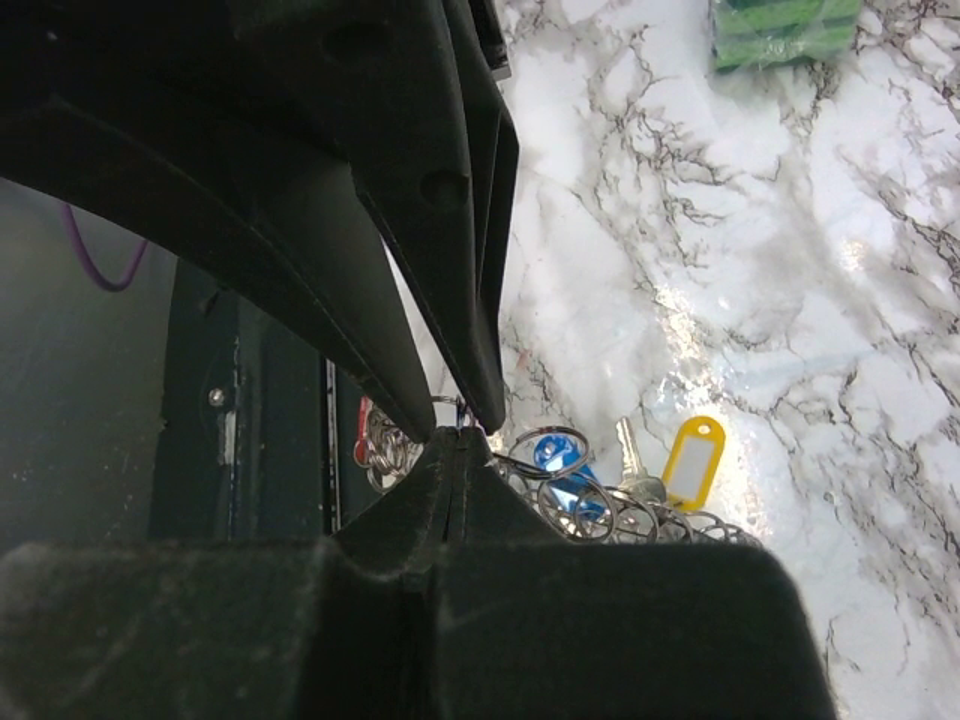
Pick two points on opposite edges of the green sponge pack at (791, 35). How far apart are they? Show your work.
Actual span ≈ 7.2 cm
Edges: (714, 35), (852, 35)
Apparent span = 852 - 714 = 138 px
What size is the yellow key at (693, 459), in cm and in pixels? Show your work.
Actual span ≈ 4.6 cm
Edges: (678, 507), (708, 417)
Apparent span = √((708 - 678)² + (507 - 417)²) = 95 px
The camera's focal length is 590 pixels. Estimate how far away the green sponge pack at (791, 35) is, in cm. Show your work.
Distance = focal length · actual span / apparent span = 590 · 7.2 / 138 = 30.8 cm
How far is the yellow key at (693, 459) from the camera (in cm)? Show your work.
Distance = focal length · actual span / apparent span = 590 · 4.6 / 95 = 28.6 cm
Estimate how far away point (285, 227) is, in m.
0.10
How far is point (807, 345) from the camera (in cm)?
28.5
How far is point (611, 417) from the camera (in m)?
0.30
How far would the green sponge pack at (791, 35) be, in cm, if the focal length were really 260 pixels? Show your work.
Distance = focal length · actual span / apparent span = 260 · 7.2 / 138 = 13.6 cm
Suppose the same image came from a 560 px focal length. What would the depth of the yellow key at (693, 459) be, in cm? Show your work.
Distance = focal length · actual span / apparent span = 560 · 4.6 / 95 = 27.1 cm
